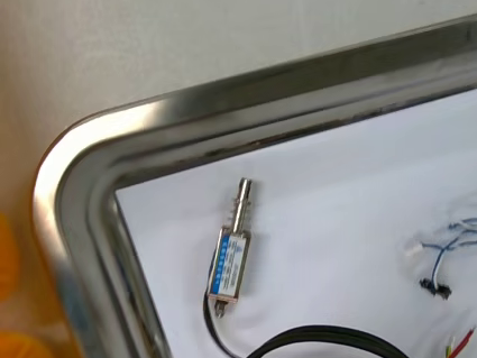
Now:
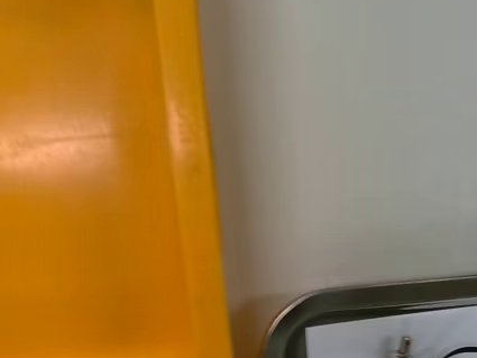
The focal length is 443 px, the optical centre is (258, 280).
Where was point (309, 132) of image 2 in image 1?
out of view
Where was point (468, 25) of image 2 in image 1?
out of view
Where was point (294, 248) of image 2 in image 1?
[74, 88]
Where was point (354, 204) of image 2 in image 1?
[139, 11]
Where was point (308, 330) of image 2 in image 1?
[121, 195]
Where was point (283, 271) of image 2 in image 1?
[67, 122]
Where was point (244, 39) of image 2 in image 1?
out of view
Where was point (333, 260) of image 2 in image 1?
[131, 96]
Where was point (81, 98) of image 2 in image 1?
out of view
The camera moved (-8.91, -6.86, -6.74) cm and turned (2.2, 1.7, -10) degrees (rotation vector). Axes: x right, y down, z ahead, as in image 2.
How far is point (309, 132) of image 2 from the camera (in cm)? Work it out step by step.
Same point in image 1: out of view, so can't triangulate
Estimated depth ≈ 24.2 cm
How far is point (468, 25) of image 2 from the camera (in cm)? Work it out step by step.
Same point in image 1: out of view, so can't triangulate
Estimated depth ≈ 23.8 cm
